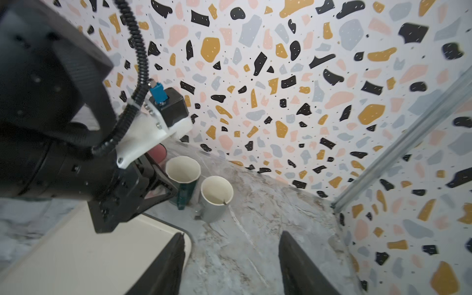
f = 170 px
Input: What is the projected distance from the fingertips to the mug at (182, 167) along the approach direction (centimeters)?
Output: around 30.9 centimetres
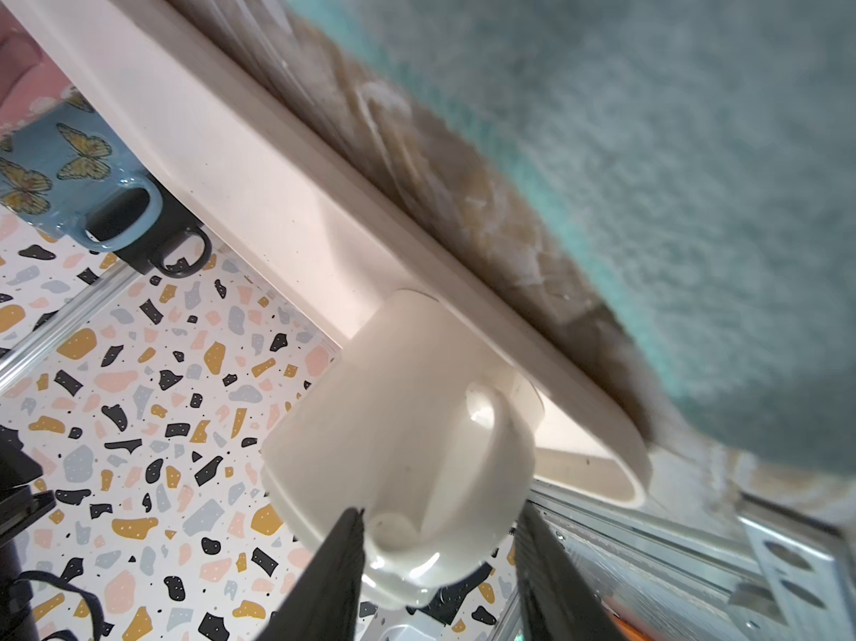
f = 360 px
Input: What is the projected distance from the fingertips to the mug at (54, 171) along the approach direction (centimeters)?
Output: around 28.5 centimetres
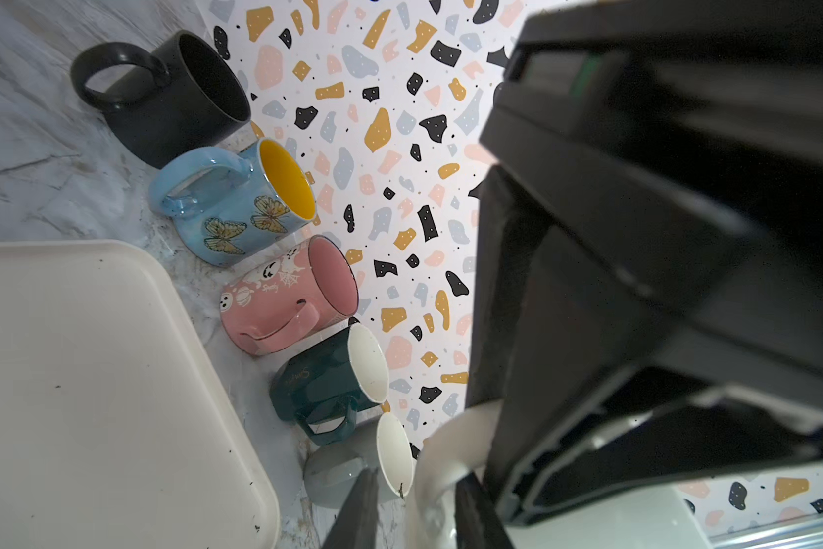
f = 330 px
Input: What is the projected distance from the fingertips to the black mug at (175, 106) along the approach direction (centimeters)?
Output: around 27.2 centimetres
